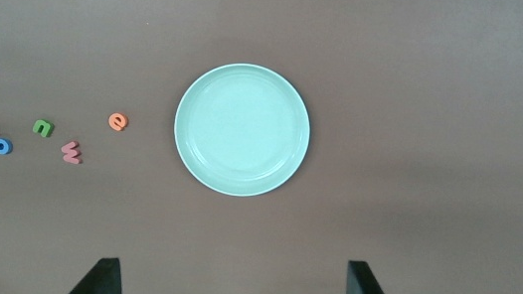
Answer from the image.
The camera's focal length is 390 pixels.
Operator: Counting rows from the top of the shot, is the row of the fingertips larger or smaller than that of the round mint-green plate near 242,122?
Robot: larger
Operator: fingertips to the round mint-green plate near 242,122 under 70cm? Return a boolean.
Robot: true
